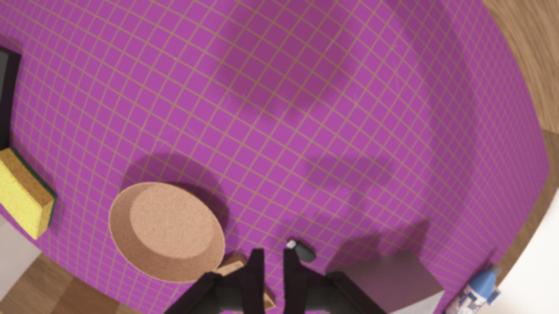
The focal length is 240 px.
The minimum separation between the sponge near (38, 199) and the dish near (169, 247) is 0.082 m.
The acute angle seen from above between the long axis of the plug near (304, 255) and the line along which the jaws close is 45°.
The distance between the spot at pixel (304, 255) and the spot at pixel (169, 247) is 0.129 m.
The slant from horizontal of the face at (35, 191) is 90°.
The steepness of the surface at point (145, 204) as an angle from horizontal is 0°.
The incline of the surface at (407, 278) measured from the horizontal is 90°.
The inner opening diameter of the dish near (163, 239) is 0.101 m.
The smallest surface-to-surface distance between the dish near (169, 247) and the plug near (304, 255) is 0.060 m.
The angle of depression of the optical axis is 71°.
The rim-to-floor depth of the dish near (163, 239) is 0.022 m.
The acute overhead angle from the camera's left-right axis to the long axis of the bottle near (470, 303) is 64°.
